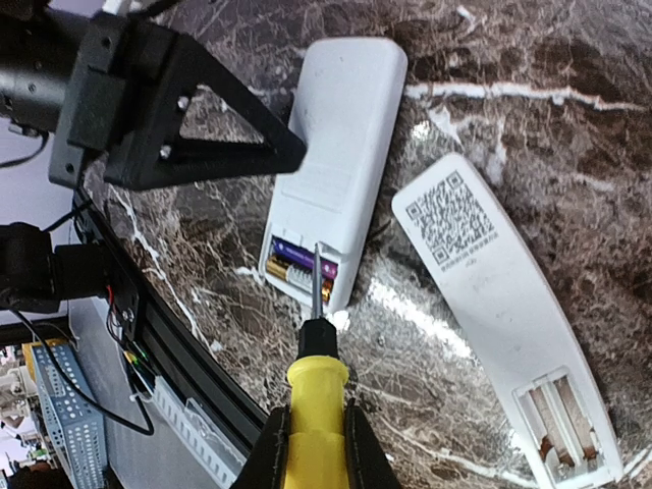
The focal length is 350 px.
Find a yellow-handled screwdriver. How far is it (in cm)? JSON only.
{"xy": [318, 376], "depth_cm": 9.5}
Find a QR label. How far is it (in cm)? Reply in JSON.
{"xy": [455, 228], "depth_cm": 11.8}
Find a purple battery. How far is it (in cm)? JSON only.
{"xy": [283, 249], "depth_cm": 17.6}
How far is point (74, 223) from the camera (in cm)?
38.3
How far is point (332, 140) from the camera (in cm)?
15.3
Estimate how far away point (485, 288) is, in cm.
11.2
